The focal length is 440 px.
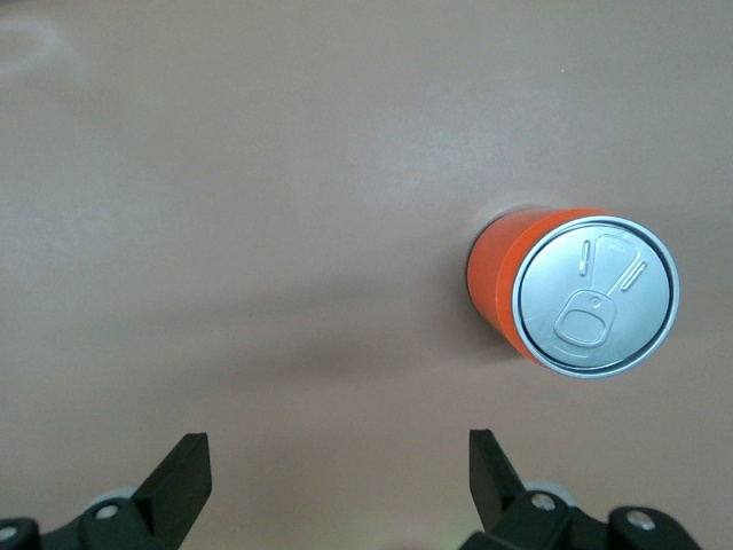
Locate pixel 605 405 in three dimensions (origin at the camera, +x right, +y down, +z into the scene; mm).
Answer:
(357, 194, 666)

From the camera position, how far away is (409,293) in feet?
2.160

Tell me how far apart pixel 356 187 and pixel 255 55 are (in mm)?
233

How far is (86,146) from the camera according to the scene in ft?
2.132

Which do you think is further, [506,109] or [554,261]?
[506,109]

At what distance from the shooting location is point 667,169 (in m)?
0.616

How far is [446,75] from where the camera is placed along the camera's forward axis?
0.614 m

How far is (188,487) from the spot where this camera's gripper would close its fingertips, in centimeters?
5.4

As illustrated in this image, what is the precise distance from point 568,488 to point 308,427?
16.45 inches

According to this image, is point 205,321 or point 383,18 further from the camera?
point 205,321

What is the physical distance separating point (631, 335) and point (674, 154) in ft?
1.067

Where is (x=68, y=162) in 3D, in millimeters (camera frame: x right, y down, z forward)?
(-449, -171, 654)

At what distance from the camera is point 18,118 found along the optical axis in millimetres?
649

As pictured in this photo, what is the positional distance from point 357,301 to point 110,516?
1.847 feet

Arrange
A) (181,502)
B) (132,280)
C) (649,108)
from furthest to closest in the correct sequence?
(132,280), (649,108), (181,502)

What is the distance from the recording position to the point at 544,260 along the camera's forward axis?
438 mm

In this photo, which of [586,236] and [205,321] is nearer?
[586,236]

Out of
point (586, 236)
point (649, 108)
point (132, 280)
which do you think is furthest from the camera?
point (132, 280)

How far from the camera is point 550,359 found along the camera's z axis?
45.6 centimetres

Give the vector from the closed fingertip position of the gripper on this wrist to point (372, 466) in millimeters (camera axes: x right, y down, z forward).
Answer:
(16, 241, 535)

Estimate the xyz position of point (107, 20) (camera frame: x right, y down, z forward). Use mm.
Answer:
(-373, -366, 625)

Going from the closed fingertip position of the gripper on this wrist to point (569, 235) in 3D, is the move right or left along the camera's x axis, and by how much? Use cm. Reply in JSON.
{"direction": "right", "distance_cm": 20.8}

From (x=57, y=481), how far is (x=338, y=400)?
1.622 feet

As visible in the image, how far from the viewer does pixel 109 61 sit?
2.074 ft

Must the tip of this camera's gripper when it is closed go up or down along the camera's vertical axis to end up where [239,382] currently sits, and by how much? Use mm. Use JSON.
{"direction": "down", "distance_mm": 104}

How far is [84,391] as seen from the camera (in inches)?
27.74

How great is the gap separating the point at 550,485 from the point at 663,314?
0.362 m
